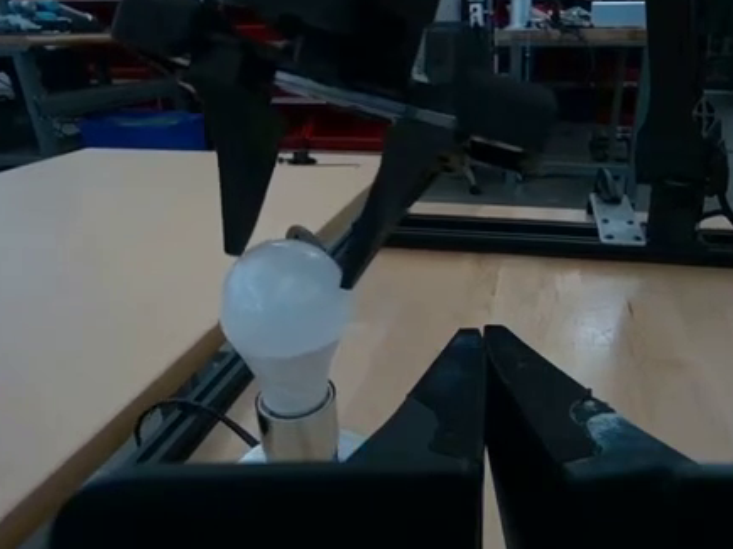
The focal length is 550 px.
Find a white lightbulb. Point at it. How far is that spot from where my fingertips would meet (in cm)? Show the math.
Where the fingertips would meet: pixel (488, 355), depth ~ 11.0 cm
White lightbulb: pixel (286, 308), depth ~ 25.3 cm
Forward = object depth - fingertip depth = 25.3 - 11.0 = 14.3 cm
Right of the fingertips ~ -8.0 cm
Down from the fingertips ~ 0.3 cm
Distance = sqrt(forward**2 + right**2 + down**2) = sqrt(14.3**2 + (-8.0)**2 + 0.3**2) = 16.4 cm
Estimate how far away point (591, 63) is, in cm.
332.8
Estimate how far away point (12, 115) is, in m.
3.223
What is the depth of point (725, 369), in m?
0.431
